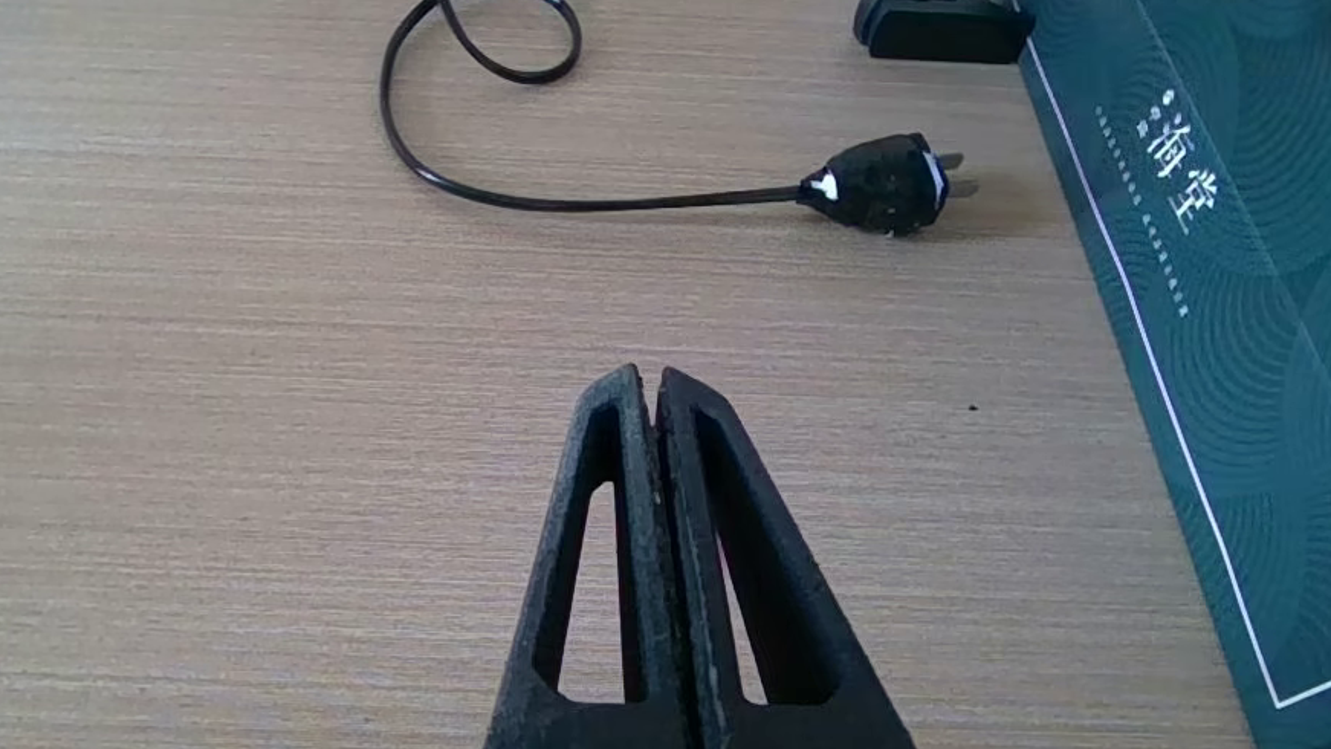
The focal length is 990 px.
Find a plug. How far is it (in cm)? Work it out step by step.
Location: (879, 188)
Endpoints: (864, 143), (905, 235)
Size in the image = √((905 - 864)² + (235 - 143)²) = 101 px
Real size ≈ 3.4 cm
Distance from the camera = focal length × real size / size in the image = 990 × 3.4 / 101 = 33.3 cm
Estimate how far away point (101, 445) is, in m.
0.292
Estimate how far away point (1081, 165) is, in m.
0.350
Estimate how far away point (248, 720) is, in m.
0.254
